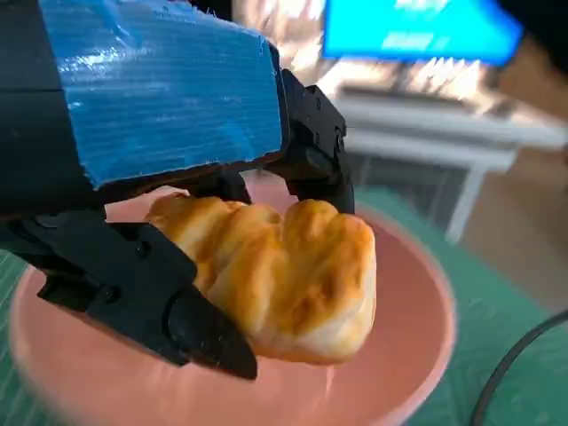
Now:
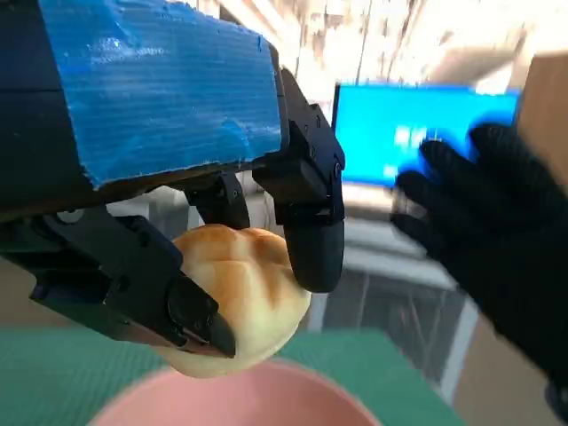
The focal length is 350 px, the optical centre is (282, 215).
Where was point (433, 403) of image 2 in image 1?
[447, 239]
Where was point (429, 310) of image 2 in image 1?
[432, 188]
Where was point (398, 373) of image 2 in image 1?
[409, 217]
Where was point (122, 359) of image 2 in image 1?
hidden
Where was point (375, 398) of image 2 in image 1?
hidden
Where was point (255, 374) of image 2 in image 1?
[259, 196]
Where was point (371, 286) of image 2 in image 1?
[374, 167]
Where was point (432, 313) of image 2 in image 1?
[435, 191]
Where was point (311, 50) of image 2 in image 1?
out of view
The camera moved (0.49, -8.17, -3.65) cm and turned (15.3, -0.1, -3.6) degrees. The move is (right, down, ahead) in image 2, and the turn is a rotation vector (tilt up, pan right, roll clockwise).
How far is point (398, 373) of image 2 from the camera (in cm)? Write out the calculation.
Match in image 1: (409, 217)
Lens distortion: small
Corrected for the turn = (409, 217) rotated by (-15.3, 0.1, 3.6) degrees = (412, 321)
Shift in y = 321 - 373 = -52 px
Pixels from centre = 321 - 215 = 106 px
Depth = (focal length × move down - pixels from centre × move ahead) / shift = (350 × (-8.17) - 106 × (-3.65)) / (-52) = (-2859.5 - (-386.9)) / (-52) = -2472.6 / (-52) = 47.5 cm
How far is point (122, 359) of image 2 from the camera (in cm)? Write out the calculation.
Match in image 1: hidden, so can't triangulate
Depth by eye ≈ 41.1 cm
